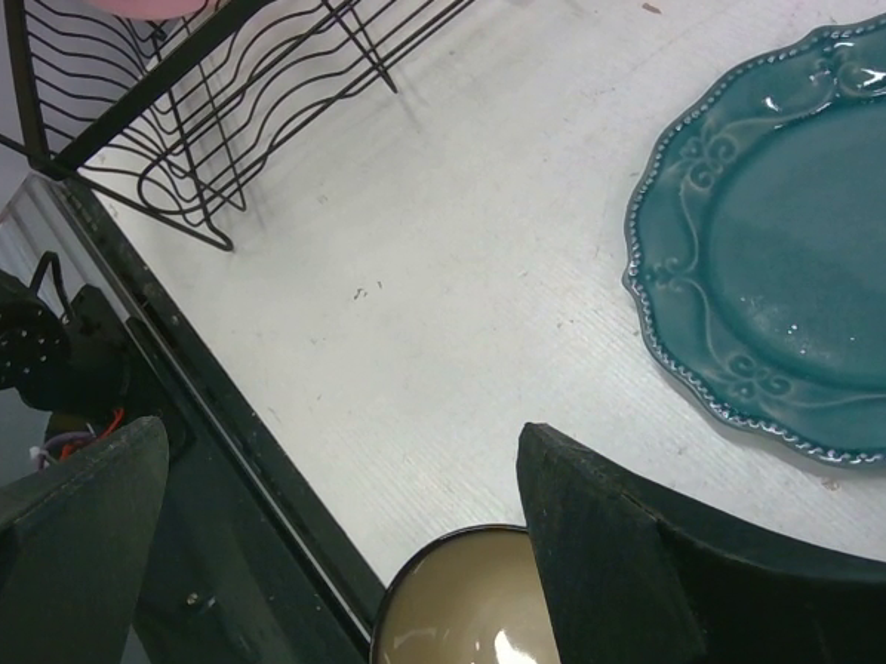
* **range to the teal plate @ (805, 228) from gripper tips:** 26.6 centimeters
